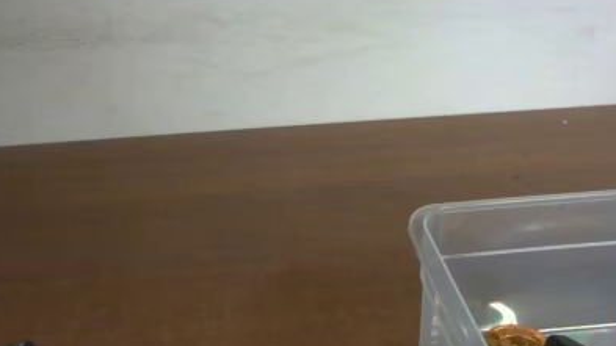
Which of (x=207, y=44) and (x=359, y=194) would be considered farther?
(x=207, y=44)

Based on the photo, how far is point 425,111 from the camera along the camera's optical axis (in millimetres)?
641

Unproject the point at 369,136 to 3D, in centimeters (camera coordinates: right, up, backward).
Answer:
(7.0, 4.2, -59.7)

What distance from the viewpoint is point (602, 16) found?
24.05 inches

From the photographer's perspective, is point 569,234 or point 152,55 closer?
point 569,234

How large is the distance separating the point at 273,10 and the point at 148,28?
13.9 centimetres

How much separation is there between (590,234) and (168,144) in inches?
17.40

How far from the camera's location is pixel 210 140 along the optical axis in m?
0.597

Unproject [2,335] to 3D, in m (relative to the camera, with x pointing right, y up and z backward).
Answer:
(-0.204, -0.109, -0.329)

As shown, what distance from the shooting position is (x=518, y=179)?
19.70 inches

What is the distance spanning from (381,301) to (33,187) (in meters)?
0.370

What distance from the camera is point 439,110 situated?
642 millimetres

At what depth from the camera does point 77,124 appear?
59.5 centimetres

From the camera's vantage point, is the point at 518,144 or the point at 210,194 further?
the point at 518,144

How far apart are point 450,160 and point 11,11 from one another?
0.492 metres

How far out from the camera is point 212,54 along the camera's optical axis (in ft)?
1.899

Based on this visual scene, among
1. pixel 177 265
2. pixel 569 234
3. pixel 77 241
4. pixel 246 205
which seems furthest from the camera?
pixel 246 205

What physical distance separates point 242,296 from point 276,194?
14.2 centimetres

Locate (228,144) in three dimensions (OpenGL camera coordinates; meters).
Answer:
(-0.092, 0.032, -0.583)

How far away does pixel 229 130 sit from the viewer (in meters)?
0.619

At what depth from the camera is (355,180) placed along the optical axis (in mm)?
504

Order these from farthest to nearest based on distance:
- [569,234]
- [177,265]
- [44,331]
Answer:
[177,265] → [44,331] → [569,234]

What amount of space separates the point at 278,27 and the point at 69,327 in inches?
14.98
